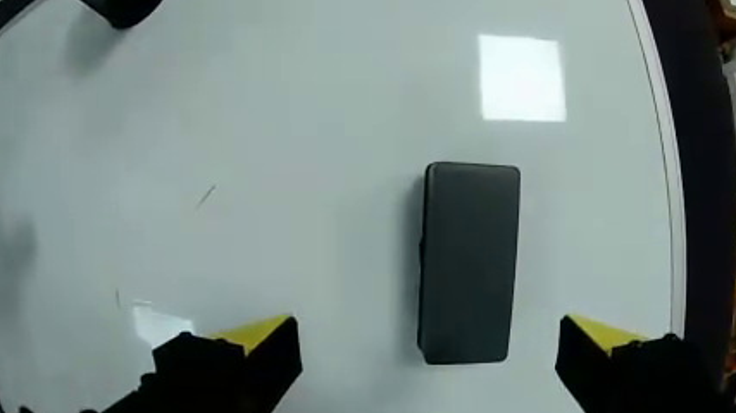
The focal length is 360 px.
camera-to-eraser distance: 17.7 cm
gripper opening for the eraser: 4.7 cm
